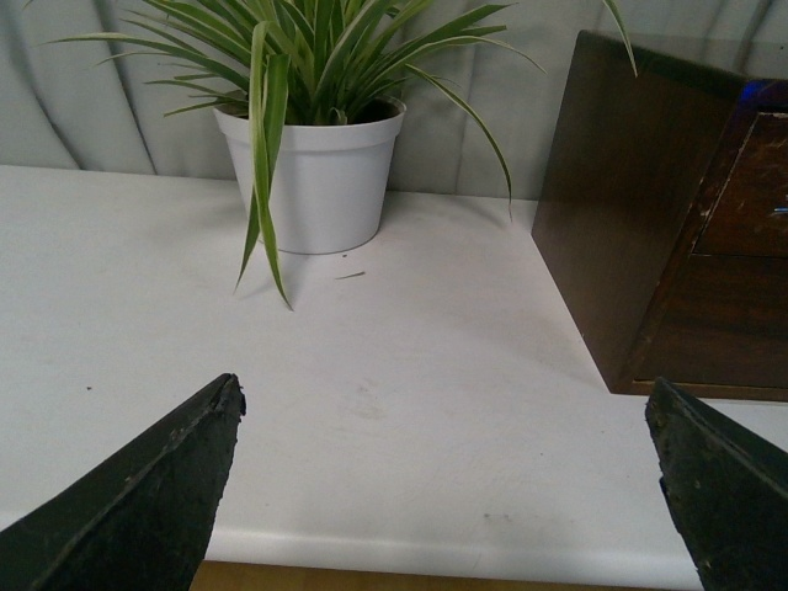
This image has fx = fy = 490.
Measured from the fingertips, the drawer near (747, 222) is 26 centimeters away.
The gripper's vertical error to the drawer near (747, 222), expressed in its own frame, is 3 centimeters down.
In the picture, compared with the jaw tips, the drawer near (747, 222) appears higher.
